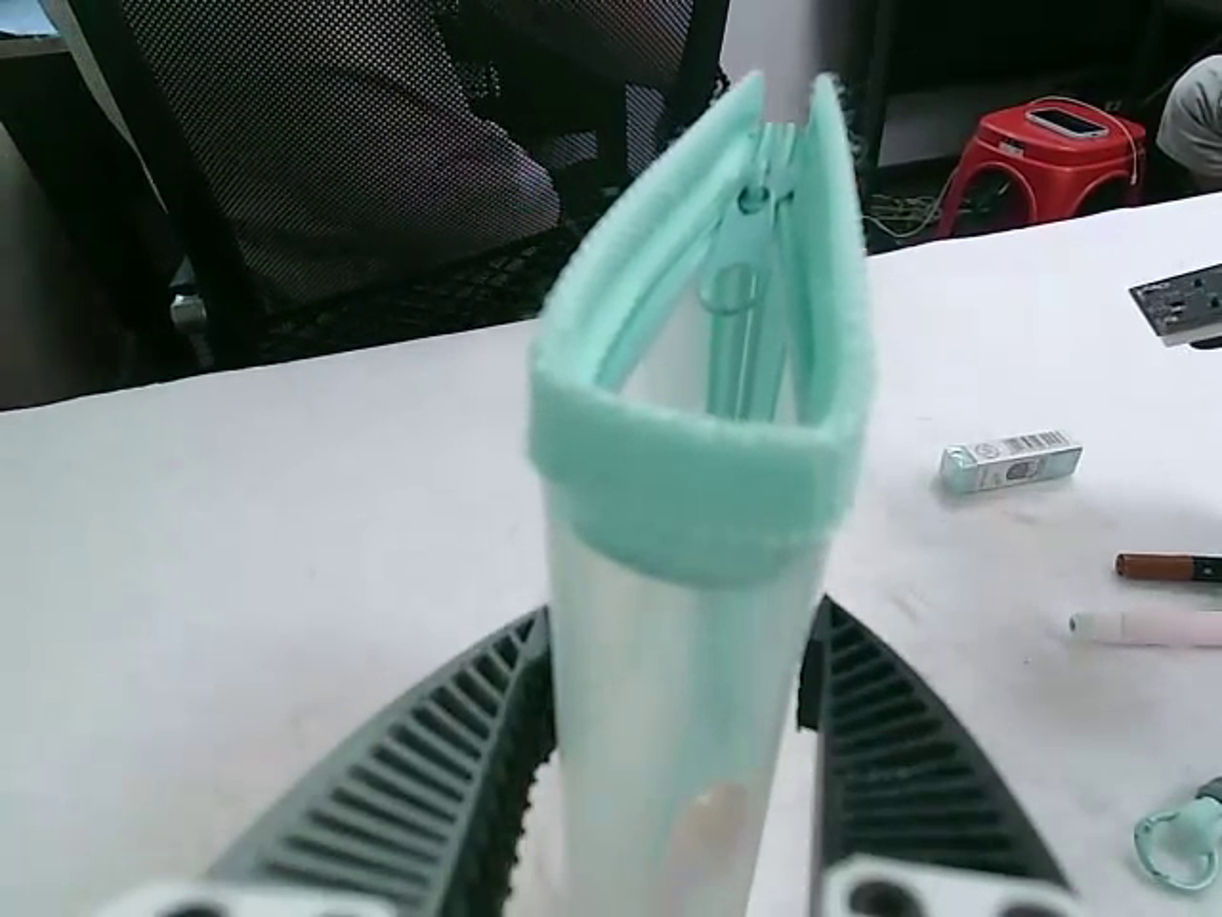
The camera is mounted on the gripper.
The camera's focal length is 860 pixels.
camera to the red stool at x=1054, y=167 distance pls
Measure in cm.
134.1 cm
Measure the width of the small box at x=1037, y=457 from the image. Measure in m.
0.021 m
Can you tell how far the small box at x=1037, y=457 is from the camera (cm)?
37.2 cm
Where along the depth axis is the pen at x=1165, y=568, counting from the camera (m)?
0.328 m
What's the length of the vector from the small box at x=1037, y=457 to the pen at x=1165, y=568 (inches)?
2.6 in
